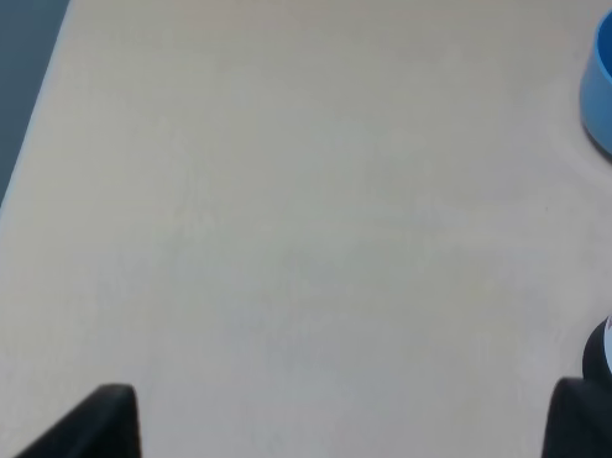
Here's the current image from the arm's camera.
Input: At what distance from the camera does the surface at (397, 233) appear? [m] Answer in JSON.
Output: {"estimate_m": 0.426}
Input: Estimate the distance from the camera to the surface at (318, 38). [m] Answer in JSON.
Output: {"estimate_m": 0.517}
Input: Quick one: depth of the surface at (507, 443)? [m] Answer in JSON.
Output: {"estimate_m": 0.357}
